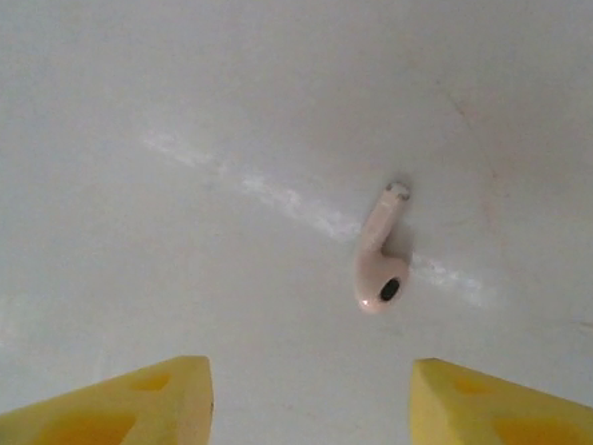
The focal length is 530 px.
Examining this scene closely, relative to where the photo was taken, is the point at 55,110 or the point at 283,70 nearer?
the point at 283,70

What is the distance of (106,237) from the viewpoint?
0.532 feet

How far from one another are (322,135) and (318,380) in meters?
0.08

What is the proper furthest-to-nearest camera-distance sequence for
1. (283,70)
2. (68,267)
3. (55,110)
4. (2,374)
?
(2,374) > (68,267) > (55,110) > (283,70)

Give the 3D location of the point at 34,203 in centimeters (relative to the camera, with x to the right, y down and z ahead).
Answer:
(-8.2, -0.6, 16.4)

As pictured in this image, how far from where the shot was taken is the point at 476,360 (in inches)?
5.69

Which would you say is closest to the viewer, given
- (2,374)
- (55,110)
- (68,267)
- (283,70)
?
(283,70)

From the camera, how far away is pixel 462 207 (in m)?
0.13

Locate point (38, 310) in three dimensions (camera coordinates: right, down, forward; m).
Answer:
(-0.091, 0.031, 0.186)

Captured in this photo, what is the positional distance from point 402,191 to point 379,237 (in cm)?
1.4

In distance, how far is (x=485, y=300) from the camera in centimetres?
13.6

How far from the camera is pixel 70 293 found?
17.7cm

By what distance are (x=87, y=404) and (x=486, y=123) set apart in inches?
3.78

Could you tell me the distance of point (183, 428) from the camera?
0.08 metres

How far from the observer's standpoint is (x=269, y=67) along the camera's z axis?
12.5 centimetres

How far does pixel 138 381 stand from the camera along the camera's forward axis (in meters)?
0.08

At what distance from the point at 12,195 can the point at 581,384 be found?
17.5cm

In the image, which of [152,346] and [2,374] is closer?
[152,346]

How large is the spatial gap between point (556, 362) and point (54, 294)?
0.16m

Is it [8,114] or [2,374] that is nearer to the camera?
[8,114]

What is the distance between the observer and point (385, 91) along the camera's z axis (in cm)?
12.0

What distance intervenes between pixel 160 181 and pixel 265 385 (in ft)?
0.24

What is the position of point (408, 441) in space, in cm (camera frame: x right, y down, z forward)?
(3.4, 6.7, 16.4)
